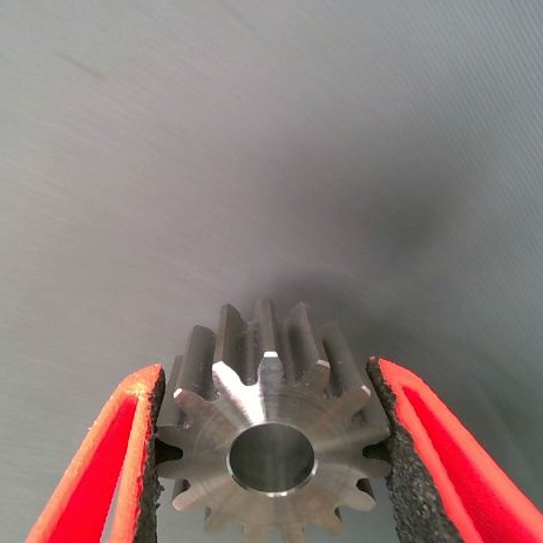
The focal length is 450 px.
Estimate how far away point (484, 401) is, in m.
0.13
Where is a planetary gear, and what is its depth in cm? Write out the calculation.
Pixel: (271, 441)
Opposite edges: (157, 423), (386, 418)
Apparent size = √((386 - 157)² + (423 - 418)²) = 229 px
Real size ≈ 3.9 cm
Distance = focal length × real size / apparent size = 450 × 3.9 / 229 = 7.7 cm
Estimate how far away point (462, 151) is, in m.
0.12
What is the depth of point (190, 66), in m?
0.12
